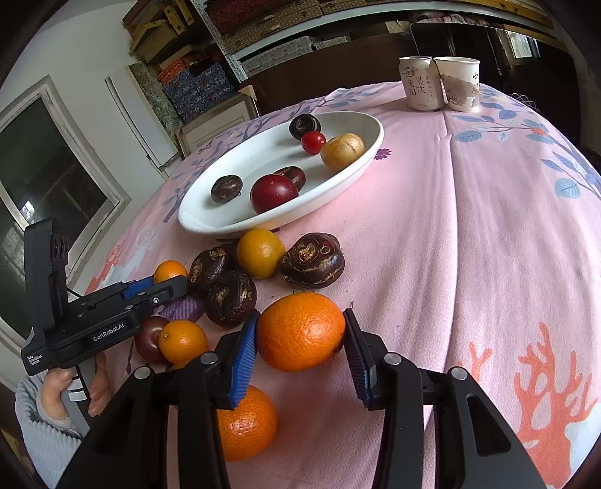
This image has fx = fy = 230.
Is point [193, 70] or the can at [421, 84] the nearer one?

can at [421, 84]

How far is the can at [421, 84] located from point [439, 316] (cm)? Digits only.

33.0

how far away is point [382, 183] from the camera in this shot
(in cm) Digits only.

19.8

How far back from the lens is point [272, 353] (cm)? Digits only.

9.5

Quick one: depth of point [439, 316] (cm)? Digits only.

10.7

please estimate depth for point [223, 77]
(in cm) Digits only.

102.4

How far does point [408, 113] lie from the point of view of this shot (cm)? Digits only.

27.9

